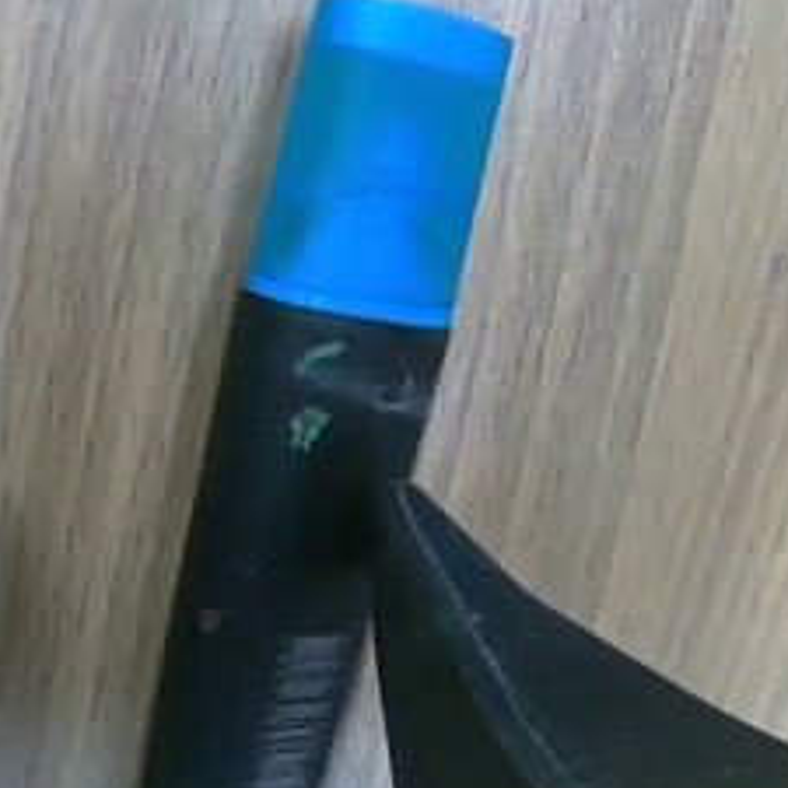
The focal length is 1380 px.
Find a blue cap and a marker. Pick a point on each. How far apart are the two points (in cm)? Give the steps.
Blue cap: at (386, 134), depth ≈ 14.1 cm
Marker: at (341, 320), depth ≈ 14.1 cm
Gap across the image ≈ 2.0 cm
Depth gap = 14.1 − 14.1 = 0.0 cm
Total distance = √(gap across the image² + depth gap²) = √(2.0² + 0.0²) = 2.0 cm
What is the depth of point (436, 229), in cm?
14.4
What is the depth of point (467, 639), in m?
0.10
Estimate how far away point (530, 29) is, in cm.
15.8
